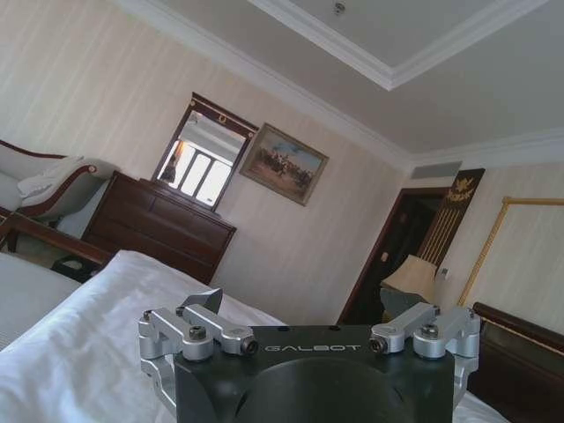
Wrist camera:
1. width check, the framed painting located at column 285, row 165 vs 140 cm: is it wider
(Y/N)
N
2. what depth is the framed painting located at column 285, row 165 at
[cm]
Estimated at 376.3 cm.
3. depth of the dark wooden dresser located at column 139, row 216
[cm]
303.5 cm.
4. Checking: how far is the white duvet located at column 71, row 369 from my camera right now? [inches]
Maybe 25.9 in.
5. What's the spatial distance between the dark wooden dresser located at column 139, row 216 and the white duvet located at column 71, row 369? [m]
approx 2.543 m
